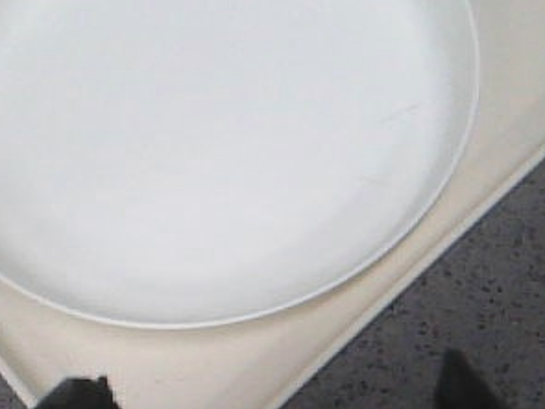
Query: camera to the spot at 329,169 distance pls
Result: Approximately 29.3 cm.
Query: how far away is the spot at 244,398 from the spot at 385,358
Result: Approximately 4.3 cm.
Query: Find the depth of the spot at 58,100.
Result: Approximately 31.5 cm.
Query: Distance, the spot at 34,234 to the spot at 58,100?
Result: Approximately 5.1 cm.
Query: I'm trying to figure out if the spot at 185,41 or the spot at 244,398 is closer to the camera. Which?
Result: The spot at 244,398.
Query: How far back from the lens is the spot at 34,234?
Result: Approximately 29.0 cm.
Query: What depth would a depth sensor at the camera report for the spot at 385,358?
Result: Approximately 26.5 cm.
